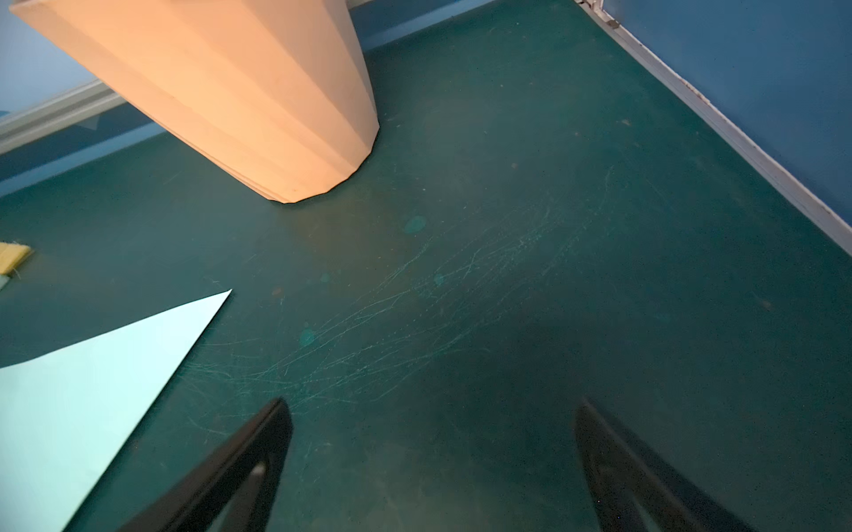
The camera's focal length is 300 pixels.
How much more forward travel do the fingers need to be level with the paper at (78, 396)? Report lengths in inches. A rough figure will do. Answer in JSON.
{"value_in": 5}
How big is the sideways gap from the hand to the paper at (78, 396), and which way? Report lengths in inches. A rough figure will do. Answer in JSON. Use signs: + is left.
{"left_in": 12}
